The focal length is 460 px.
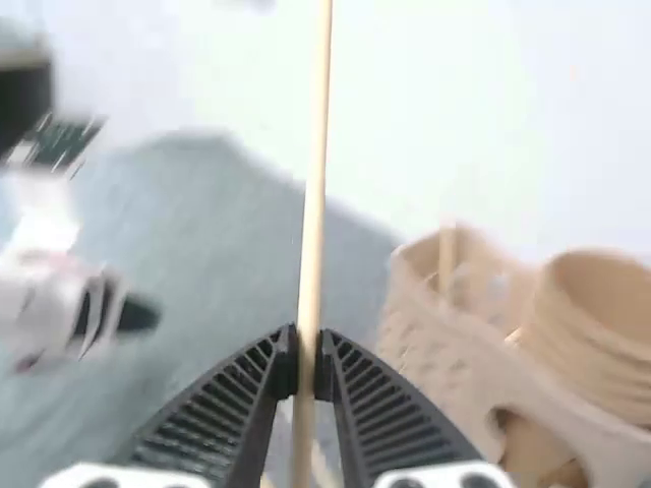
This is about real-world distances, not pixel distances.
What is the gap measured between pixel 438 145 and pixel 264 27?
287 mm

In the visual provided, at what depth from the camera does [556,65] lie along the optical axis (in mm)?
412

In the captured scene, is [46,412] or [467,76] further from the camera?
[467,76]

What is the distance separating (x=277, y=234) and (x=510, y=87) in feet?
0.93

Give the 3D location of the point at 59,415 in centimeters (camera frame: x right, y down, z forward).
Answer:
(-18.4, 11.4, 30.7)

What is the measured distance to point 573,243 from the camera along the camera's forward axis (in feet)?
1.55

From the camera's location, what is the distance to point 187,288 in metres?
0.43

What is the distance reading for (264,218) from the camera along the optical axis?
0.55m

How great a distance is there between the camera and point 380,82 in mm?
525

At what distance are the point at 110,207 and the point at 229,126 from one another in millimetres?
274

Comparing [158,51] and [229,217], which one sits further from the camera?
[158,51]

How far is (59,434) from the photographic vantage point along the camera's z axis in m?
0.30

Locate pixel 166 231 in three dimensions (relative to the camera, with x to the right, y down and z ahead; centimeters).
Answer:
(-18.2, -1.4, 49.6)

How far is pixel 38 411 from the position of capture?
1.016ft

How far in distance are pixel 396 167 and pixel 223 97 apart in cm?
32.5

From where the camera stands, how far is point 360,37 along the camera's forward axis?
1.695 ft

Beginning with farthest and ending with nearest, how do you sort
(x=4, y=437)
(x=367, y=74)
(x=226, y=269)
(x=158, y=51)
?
(x=158, y=51)
(x=367, y=74)
(x=226, y=269)
(x=4, y=437)

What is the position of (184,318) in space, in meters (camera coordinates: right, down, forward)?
(-0.130, 0.064, 0.395)

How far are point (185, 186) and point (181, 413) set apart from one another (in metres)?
0.53

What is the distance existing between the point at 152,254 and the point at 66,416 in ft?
0.61

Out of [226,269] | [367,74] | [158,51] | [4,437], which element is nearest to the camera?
[4,437]

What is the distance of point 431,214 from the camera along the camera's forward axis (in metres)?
0.56

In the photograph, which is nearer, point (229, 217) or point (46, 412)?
point (46, 412)
